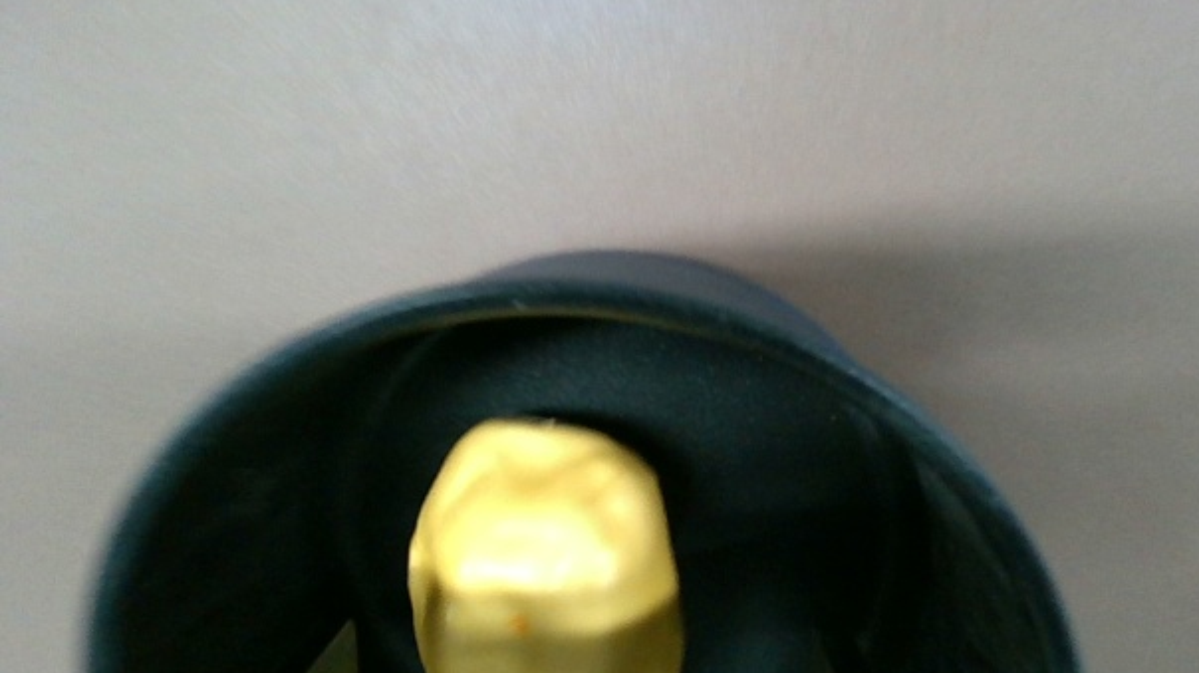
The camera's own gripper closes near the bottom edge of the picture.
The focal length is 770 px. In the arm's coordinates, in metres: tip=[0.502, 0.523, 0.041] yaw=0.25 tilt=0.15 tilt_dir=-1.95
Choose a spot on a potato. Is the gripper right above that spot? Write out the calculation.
Potato: at (548, 610)
Spot straight below the gripper: (589, 644)
Error right in the picture ≈ -0.007 m
Error up in the picture ≈ 0.013 m
Picture right, in the arm's axes = (cos(yaw), sin(yaw)) = (cos(0.25), sin(0.25)) = (0.969, 0.247)
Picture up, in the arm's axes = (-sin(yaw), cos(yaw)) = (-0.247, 0.969)
Move = error right × picture right + error up × picture up = -0.007 × (0.969, 0.247) + 0.013 × (-0.247, 0.969) = (-0.010, 0.011) m
Goal = tip + move = (0.502, 0.523) + (-0.010, 0.011) = (0.492, 0.534) m
Distance to move = √((-0.010)² + 0.011²) = 0.015 m
Lined up (within 0.02 m)? 0.015 < 0.02, so yes
